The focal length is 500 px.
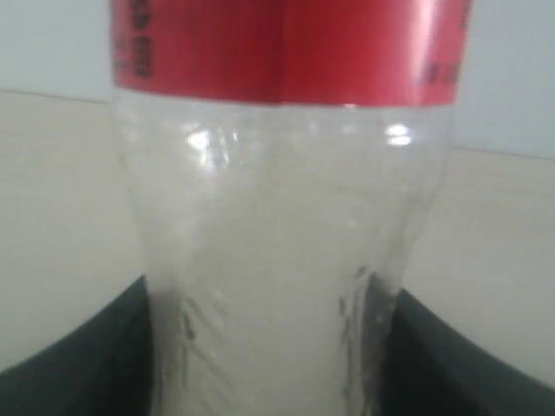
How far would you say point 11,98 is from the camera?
0.525 meters

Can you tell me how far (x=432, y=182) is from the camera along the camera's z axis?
51.7 cm

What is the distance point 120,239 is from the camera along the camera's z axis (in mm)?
430

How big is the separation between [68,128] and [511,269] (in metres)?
0.449

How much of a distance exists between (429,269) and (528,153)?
0.715ft

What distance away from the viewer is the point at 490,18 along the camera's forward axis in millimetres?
436

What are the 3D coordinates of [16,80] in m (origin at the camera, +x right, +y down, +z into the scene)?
(-0.268, -0.131, 0.510)

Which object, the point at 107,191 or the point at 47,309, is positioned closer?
the point at 47,309

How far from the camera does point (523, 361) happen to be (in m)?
0.399

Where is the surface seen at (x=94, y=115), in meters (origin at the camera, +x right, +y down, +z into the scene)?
(-0.193, -0.097, 0.523)

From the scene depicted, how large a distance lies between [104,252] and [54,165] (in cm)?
11.7

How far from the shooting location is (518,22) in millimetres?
438

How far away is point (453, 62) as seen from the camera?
0.475 metres

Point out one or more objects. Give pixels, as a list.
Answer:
- red-label bottle (283, 227)

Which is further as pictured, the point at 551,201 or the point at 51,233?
the point at 551,201

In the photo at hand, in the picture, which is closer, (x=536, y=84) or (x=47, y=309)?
(x=47, y=309)

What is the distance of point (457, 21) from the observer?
0.444 metres

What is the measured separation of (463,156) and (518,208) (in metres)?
0.079
